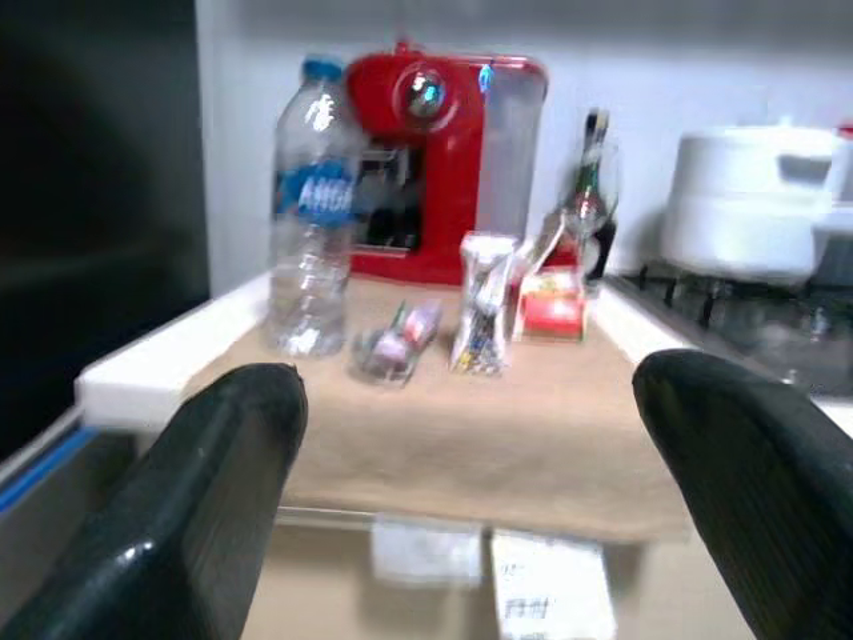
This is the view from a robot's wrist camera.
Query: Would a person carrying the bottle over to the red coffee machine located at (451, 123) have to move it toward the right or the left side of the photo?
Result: right
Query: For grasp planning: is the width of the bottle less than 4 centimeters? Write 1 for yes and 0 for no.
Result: 0
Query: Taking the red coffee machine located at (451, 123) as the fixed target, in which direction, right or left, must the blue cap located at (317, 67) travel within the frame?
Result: right
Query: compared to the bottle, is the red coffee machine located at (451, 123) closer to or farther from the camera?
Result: farther
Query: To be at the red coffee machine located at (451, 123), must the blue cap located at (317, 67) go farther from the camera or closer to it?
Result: farther
